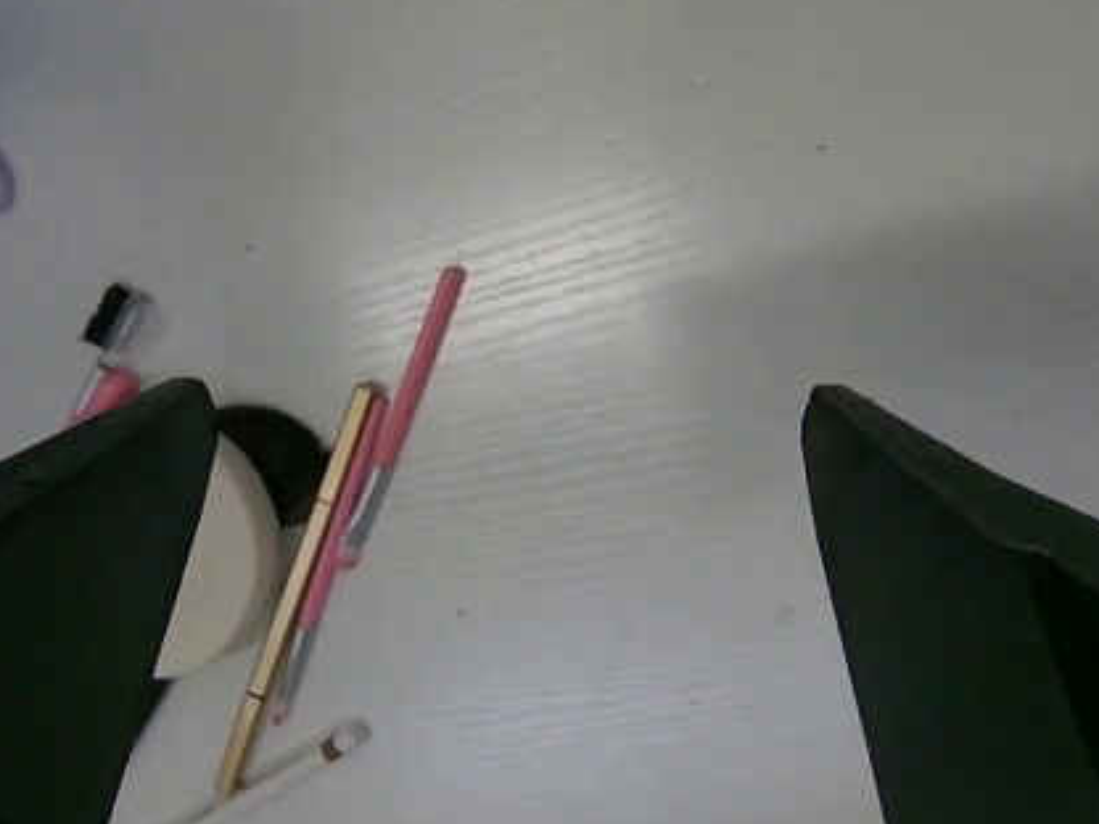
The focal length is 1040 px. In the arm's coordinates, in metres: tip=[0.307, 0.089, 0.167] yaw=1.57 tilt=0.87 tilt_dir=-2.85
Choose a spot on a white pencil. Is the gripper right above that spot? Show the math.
White pencil: pixel (217, 812)
Spot straight below the gripper: (702, 320)
Gap right in the image ≈ -0.165 m
Gap up in the image ≈ -0.177 m
Image right, in the arm's axes = (cos(yaw), sin(yaw)) = (cos(1.57), sin(1.57)) = (0.001, 1.000)
Image up, in the arm's axes = (-sin(yaw), cos(yaw)) = (-1.000, 0.001)
Move = gap right × image right + gap up × image up = -0.165 × (0.001, 1.000) + (-0.177) × (-1.000, 0.001) = (0.177, -0.165) m
New position = tip + move = (0.307, 0.089) + (0.177, -0.165) = (0.484, -0.076) m
Distance to move = √(0.177² + (-0.165)²) = 0.242 m
Lined up (within 0.02 m)? 0.242 ≥ 0.02, so no
